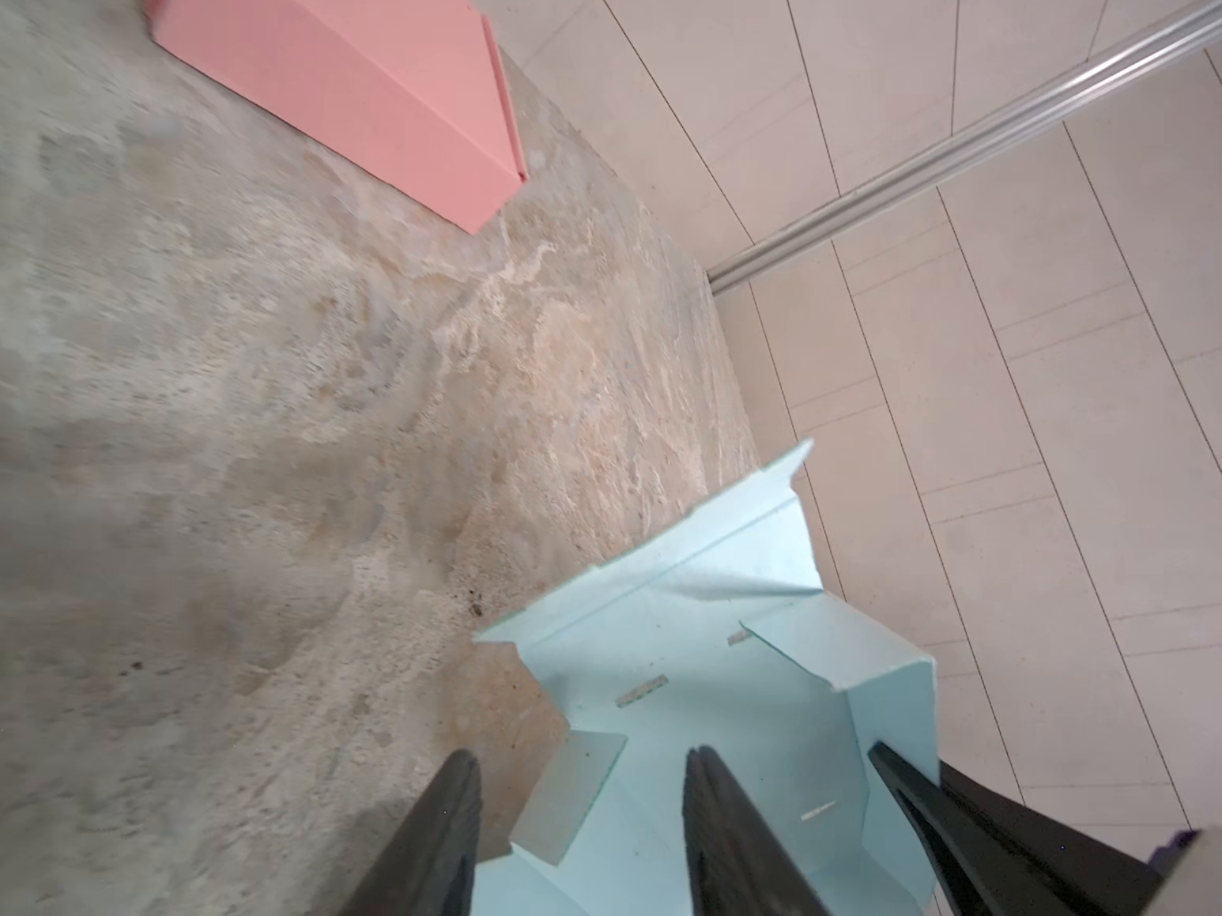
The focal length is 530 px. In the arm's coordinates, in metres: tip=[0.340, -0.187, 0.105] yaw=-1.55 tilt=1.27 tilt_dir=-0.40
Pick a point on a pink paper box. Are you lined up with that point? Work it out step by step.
Pink paper box: pixel (362, 51)
Going straight down, the gripper lands at: (281, 809)
Offset right in the picture ≈ -0.066 m, after correcting for the viewing angle (in raw pixels, the point is right of the landing spot)
Offset up in the picture ≈ 0.221 m
Picture right, in the arm's axes = (cos(yaw), sin(yaw)) = (cos(-1.55), sin(-1.55)) = (0.021, -1.000)
Picture up, in the arm's axes = (-sin(yaw), cos(yaw)) = (1.000, 0.021)
Move = offset right × picture right + offset up × picture up = -0.066 × (0.021, -1.000) + 0.221 × (1.000, 0.021) = (0.220, 0.071) m
Target = tip + move = (0.340, -0.187) + (0.220, 0.071) = (0.560, -0.116) m
Length of the move = √(0.220² + 0.071²) = 0.231 m
Lined up (within 0.02 m)? 0.231 ≥ 0.02, so no
